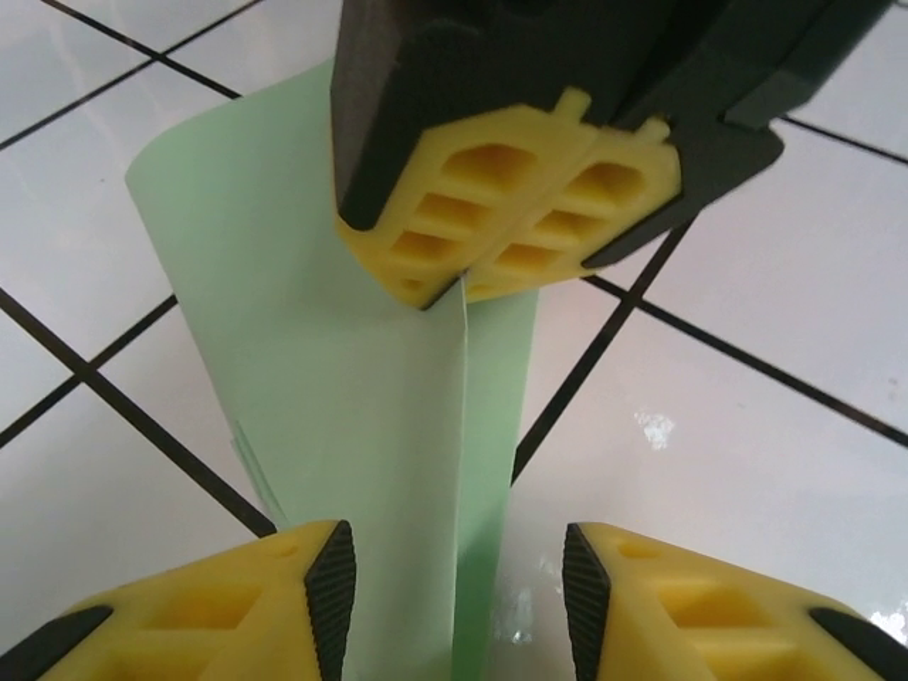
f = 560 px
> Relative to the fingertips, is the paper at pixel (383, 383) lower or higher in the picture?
Higher.
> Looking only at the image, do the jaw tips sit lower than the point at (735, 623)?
No.
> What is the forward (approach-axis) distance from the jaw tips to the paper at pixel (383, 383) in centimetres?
About 4.9 cm.
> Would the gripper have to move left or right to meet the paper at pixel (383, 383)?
Left.
